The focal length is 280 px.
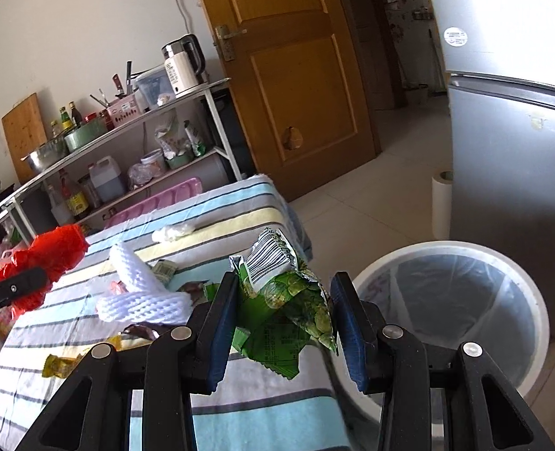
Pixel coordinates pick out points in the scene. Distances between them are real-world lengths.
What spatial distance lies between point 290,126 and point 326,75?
358 millimetres

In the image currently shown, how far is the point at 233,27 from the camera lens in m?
1.005

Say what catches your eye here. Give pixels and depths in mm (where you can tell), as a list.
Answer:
- wooden door (286, 45): 1143 mm
- metal shelf rack (127, 130)
- silver fridge (545, 90)
- crumpled green snack wrapper (286, 305): 101 mm
- white lined trash bin (541, 314)
- small white bag (174, 231): 430 mm

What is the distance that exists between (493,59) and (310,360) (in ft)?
1.948

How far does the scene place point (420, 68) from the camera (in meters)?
2.578

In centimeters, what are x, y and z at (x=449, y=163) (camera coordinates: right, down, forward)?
(99.5, -35.1, 134.8)

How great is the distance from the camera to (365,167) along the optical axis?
5.195 ft

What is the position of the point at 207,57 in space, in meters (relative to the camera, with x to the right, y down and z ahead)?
(-0.401, -0.932, 1.297)

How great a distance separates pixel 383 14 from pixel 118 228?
3025 mm

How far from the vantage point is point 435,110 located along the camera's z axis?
7.155ft

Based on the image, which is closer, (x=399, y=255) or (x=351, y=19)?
(x=399, y=255)

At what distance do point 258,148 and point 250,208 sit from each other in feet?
3.049

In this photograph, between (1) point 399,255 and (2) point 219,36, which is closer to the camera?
(1) point 399,255

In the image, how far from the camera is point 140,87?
1.056m

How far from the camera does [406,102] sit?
2554mm

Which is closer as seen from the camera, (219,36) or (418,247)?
(418,247)

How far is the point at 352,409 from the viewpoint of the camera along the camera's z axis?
0.206 metres

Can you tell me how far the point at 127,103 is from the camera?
3.375 ft
